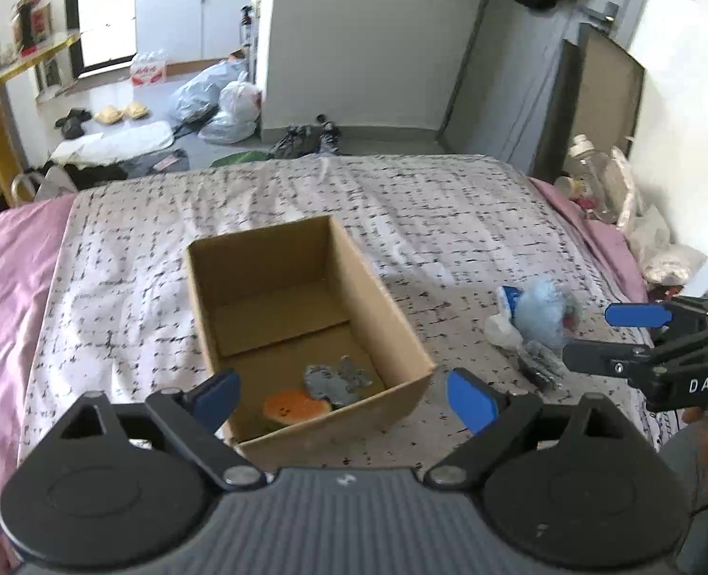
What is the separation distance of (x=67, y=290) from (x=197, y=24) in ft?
7.747

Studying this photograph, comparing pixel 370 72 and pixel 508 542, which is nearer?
pixel 508 542

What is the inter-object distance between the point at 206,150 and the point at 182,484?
1.590 metres

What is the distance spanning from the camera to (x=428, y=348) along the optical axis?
38.8 cm

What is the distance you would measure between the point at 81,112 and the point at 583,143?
2.338 meters

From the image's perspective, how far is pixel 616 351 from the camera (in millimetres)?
148

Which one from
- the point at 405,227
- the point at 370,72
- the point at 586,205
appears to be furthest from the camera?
the point at 370,72

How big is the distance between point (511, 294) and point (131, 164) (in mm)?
1505

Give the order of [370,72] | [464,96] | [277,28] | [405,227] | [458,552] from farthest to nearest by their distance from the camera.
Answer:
[464,96]
[370,72]
[277,28]
[405,227]
[458,552]

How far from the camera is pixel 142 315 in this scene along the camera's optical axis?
362 millimetres

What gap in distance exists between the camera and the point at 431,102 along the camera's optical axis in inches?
62.15

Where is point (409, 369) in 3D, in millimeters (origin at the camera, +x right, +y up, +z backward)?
(46, -68, -290)

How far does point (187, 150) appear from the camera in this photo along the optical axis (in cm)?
135.2

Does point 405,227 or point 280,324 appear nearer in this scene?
point 280,324

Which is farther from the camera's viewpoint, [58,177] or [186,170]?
[186,170]

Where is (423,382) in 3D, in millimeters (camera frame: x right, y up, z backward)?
(53, -72, -258)

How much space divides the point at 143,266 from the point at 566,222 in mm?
745

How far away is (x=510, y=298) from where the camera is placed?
0.444 metres

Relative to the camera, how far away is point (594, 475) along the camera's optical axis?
49mm

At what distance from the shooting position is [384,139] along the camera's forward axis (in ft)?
5.357

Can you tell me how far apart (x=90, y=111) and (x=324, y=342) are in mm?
2297

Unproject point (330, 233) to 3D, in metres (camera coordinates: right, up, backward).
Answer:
(-0.025, 0.057, -0.375)

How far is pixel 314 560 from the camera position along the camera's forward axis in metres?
0.038
